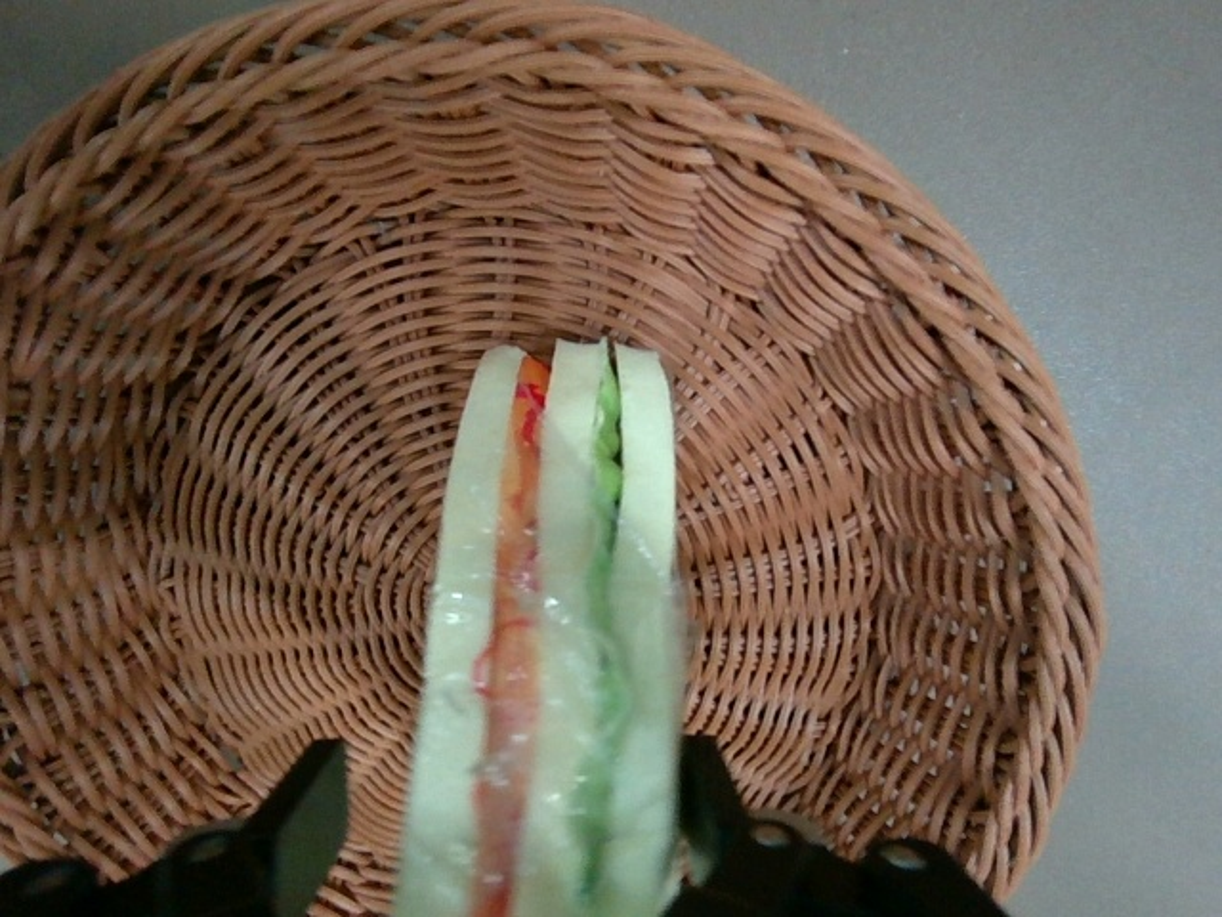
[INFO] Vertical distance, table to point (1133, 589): 0.0 cm
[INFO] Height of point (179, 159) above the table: 4.7 cm
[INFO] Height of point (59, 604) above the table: 3.2 cm
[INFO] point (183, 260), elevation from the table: 2.8 cm
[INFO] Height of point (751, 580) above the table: 1.6 cm
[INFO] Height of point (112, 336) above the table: 3.1 cm
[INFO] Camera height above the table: 20.9 cm
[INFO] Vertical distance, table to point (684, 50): 5.3 cm
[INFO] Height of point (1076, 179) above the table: 0.0 cm
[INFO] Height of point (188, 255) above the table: 2.8 cm
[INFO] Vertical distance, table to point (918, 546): 2.6 cm
